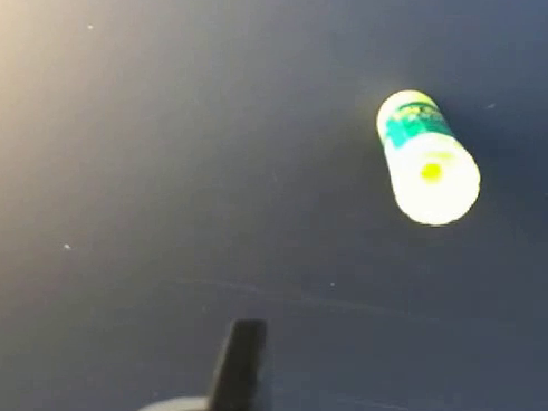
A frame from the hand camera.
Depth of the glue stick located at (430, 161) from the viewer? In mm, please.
307 mm.

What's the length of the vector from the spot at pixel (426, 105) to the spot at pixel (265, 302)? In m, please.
0.141 m.

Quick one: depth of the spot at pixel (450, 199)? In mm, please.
301 mm.

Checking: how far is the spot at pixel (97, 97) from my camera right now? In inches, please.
16.2 in.

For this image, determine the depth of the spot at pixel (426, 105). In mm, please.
375 mm.

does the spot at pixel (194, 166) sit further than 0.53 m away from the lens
No.

